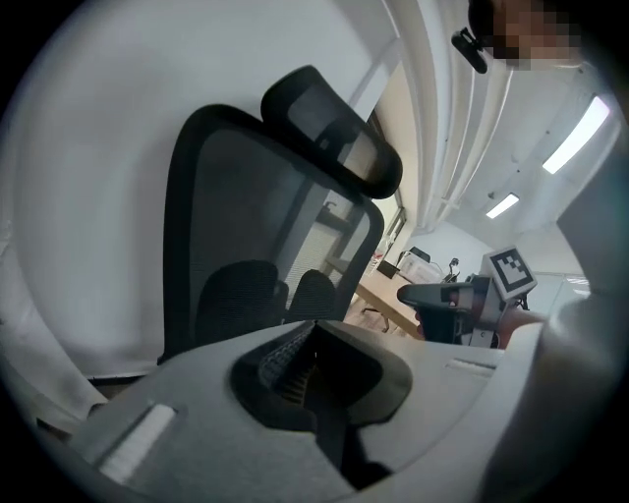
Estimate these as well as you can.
Query: What depth would a depth sensor at the camera report for the surface at x=266, y=228?
Result: ~0.254 metres
Query: Camera-to-surface at x=321, y=219 range?
Result: ~0.321 metres
Query: How much distance separates the camera from the surface at x=187, y=247?
Result: ~0.184 metres
